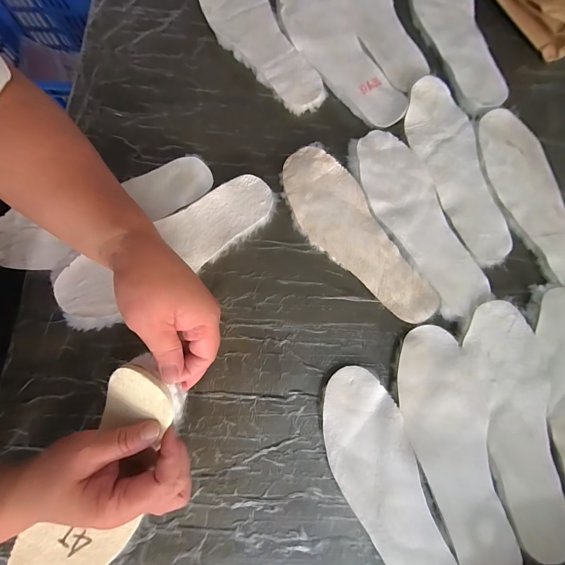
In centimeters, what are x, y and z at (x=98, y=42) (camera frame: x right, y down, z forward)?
(-25.5, -33.3, 40.7)

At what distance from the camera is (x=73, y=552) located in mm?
270

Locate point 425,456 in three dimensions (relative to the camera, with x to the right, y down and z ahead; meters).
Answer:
(0.152, 0.185, 0.312)

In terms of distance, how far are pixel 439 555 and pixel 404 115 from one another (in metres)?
0.505

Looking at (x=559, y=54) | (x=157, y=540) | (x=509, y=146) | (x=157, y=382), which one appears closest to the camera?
(x=157, y=382)

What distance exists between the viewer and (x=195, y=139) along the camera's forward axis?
0.390 metres

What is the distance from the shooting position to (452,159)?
385 millimetres

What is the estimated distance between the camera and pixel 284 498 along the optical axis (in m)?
0.308

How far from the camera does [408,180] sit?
37.6 centimetres

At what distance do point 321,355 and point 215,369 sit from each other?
124 millimetres

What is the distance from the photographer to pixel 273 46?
415 mm

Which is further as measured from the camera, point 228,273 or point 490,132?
point 490,132

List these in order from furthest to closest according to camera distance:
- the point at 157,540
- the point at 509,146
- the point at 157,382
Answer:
the point at 509,146
the point at 157,540
the point at 157,382

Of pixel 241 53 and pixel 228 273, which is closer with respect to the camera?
pixel 228 273

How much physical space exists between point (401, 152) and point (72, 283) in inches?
16.80

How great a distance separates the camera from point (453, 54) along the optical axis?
42.1 centimetres

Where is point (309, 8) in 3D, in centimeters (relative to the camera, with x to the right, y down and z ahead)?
(4.0, -39.7, 42.5)

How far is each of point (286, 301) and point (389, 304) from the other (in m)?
0.121

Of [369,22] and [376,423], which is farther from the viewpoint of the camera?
[369,22]

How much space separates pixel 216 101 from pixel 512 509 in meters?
0.593

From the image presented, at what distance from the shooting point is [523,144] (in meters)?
0.396

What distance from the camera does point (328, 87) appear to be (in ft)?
1.351

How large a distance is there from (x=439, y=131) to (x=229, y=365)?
0.407 meters
